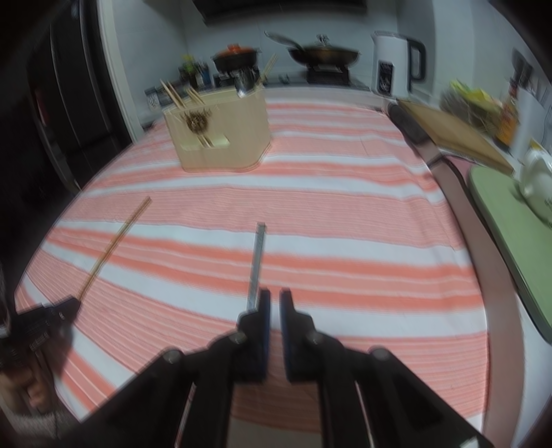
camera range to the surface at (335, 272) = 198 mm
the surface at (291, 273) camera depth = 204 mm
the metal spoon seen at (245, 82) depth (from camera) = 312 mm
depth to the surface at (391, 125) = 429 mm
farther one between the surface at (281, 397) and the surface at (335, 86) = the surface at (335, 86)
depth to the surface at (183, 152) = 341 mm
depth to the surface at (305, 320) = 94 mm
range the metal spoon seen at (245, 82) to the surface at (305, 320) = 398 mm
